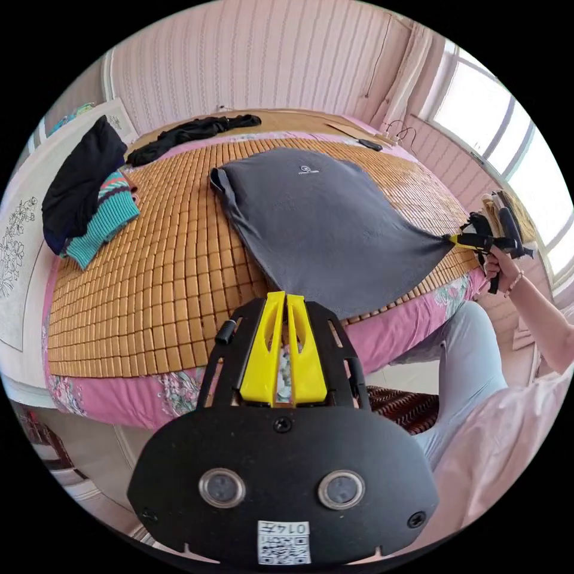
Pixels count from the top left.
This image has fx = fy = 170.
1. Give me the direct distance from the spot at pixel (423, 292) to the spot at pixel (364, 414). Report lengths in centimetres. No need to be exact. Number only.
46
2. If you measured straight from the spot at pixel (193, 190) to the spot at pixel (305, 260) with a ruler, what would you get? Report lengths in centimetres. No need to be exact. Number only.
41
3. Of the spot at pixel (364, 414) and the spot at pixel (201, 232), which sits deeper in the scene?
spot at pixel (201, 232)
4. which is nearer, the spot at pixel (421, 202) or the spot at pixel (193, 190)
spot at pixel (193, 190)
5. Estimate the real-world distance between the spot at pixel (201, 232) and the spot at pixel (421, 202). Report lengths in centimetres. No need to be exact. Number only.
87
